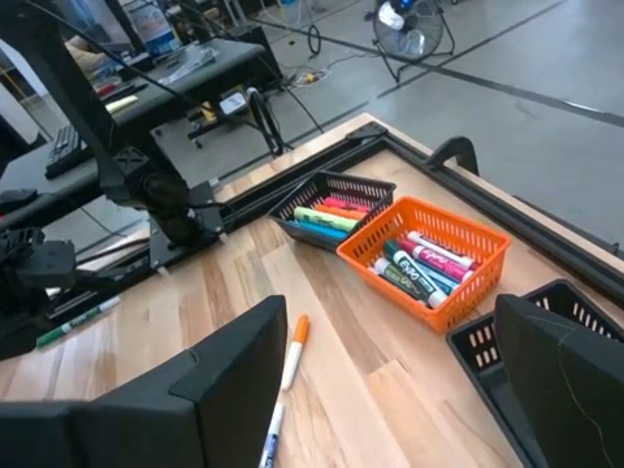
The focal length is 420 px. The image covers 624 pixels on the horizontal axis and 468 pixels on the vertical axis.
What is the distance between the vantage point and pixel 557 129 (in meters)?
2.060

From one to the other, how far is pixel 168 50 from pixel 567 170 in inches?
66.56

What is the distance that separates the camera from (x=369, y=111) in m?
3.070

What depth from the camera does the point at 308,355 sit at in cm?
44.4

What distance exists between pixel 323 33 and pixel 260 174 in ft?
15.226

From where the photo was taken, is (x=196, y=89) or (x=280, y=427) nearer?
(x=280, y=427)

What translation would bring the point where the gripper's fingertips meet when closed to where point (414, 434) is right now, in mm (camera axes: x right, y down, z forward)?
(63, 145, 229)

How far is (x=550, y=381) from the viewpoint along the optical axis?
0.077 metres

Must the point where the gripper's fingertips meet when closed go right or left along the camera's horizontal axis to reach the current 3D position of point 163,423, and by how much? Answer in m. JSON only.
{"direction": "left", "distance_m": 0.038}

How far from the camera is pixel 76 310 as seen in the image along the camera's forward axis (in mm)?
679

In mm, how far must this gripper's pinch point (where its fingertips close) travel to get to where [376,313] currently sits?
352

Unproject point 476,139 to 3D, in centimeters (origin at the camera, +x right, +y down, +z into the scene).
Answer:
(91.6, -52.4, 226.9)

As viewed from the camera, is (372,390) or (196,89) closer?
(372,390)

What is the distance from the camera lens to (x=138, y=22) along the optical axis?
4.332ft

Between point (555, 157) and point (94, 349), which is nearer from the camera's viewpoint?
point (94, 349)

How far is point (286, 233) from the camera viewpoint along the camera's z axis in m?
0.639

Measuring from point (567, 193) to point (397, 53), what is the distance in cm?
223.0

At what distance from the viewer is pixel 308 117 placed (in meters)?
3.353

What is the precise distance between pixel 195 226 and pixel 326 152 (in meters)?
0.256

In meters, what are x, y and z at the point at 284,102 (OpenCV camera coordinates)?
(-0.240, -1.177, 3.801)

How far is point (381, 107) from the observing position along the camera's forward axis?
120.27 inches

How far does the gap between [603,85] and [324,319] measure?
254.0 cm

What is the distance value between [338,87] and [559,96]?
1.883 m

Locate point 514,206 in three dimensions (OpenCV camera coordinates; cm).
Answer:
(24.0, -3.3, 48.0)

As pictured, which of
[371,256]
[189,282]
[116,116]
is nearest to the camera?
[371,256]

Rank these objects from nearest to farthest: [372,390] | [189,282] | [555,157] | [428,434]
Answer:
[428,434] → [372,390] → [189,282] → [555,157]

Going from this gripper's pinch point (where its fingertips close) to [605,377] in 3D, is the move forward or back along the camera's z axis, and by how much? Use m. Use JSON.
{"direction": "back", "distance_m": 0.045}
